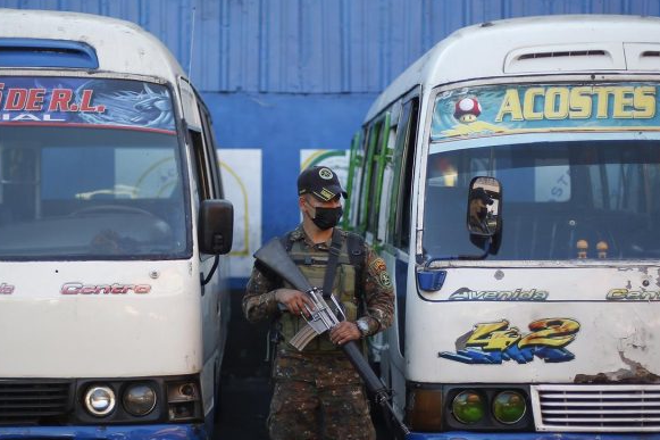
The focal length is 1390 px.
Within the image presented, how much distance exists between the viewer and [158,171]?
676cm

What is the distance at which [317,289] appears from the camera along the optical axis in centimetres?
611

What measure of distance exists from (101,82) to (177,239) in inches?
34.9

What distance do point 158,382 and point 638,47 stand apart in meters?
2.79

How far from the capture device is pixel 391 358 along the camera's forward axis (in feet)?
24.3

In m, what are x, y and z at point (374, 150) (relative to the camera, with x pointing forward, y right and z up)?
(9.45, 0.30, 0.47)

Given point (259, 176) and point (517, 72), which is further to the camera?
point (259, 176)

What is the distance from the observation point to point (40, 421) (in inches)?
249

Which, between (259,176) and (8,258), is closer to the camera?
(8,258)

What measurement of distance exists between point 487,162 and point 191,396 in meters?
1.77

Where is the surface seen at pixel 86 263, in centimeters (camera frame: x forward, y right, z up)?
(640, -112, -20)

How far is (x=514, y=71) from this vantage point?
6.68m

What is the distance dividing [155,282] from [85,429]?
737 millimetres

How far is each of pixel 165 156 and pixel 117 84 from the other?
43cm

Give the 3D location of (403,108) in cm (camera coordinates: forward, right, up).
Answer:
(767, 40, 61)

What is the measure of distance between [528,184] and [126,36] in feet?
7.00

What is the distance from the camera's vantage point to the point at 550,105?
6.59 meters

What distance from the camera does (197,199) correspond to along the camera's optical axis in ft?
22.3

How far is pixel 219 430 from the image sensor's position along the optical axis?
33.9 ft

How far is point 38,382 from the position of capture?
6305 mm
